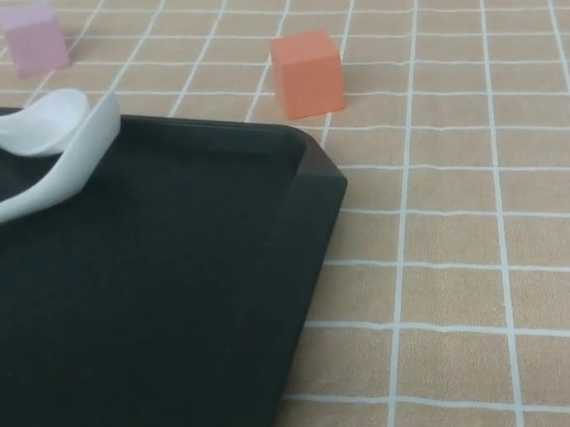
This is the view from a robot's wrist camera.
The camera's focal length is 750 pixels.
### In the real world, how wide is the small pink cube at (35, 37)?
roughly 3.6 centimetres

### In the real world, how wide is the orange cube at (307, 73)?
roughly 4.1 centimetres

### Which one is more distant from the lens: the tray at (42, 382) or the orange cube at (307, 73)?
The orange cube.

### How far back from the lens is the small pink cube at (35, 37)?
Its depth is about 49.0 centimetres.

